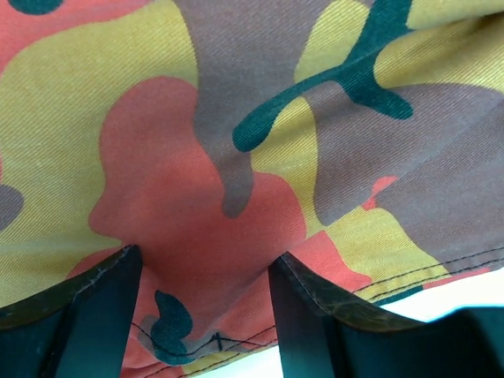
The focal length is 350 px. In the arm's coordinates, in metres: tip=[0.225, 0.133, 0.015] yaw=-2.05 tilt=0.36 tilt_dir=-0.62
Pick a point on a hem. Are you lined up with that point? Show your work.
Hem: pixel (217, 350)
Spot straight below the gripper: (202, 254)
Offset right in the picture ≈ 0.008 m
Offset up in the picture ≈ -0.062 m
Picture right, in the arm's axes = (cos(yaw), sin(yaw)) = (cos(-2.05), sin(-2.05)) = (-0.461, -0.887)
Picture up, in the arm's axes = (-sin(yaw), cos(yaw)) = (0.887, -0.461)
Move = offset right × picture right + offset up × picture up = 0.008 × (-0.461, -0.887) + (-0.062) × (0.887, -0.461) = (-0.059, 0.021) m
Target = tip + move = (0.225, 0.133) + (-0.059, 0.021) = (0.166, 0.154) m
Length of the move = √((-0.059)² + 0.021²) = 0.063 m
Lined up (within 0.02 m)? 0.063 ≥ 0.02, so no
